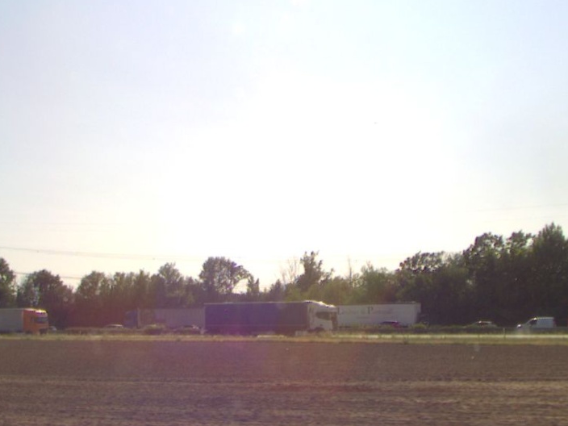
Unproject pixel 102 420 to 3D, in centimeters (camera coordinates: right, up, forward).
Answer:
(-370, -404, 1552)

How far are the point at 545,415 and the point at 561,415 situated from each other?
11.5 inches

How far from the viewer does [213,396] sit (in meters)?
21.1

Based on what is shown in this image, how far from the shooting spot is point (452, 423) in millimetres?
13753

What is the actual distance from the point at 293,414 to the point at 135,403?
518 cm

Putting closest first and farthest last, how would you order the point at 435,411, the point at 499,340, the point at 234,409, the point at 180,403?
1. the point at 435,411
2. the point at 234,409
3. the point at 180,403
4. the point at 499,340

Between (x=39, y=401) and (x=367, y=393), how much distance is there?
8.96 meters

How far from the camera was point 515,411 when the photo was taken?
50.7ft

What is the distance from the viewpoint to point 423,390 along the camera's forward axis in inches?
865

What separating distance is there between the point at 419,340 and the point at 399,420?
62094mm

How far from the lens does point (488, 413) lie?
15.2 metres

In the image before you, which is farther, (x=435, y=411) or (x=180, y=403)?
(x=180, y=403)

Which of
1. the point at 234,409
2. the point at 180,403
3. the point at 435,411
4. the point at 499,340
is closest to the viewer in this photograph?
the point at 435,411

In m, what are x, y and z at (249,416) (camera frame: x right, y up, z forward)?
(-0.69, -3.93, 15.57)

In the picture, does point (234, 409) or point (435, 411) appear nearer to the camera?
point (435, 411)

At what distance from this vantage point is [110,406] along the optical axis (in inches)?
726

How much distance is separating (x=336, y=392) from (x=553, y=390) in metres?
5.64

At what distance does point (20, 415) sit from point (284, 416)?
6.12 meters

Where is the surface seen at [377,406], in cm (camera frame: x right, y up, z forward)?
(203, -404, 1709)

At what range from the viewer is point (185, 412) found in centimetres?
1674

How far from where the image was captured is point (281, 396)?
20527mm

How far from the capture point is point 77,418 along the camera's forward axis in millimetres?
15957

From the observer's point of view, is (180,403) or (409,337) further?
(409,337)
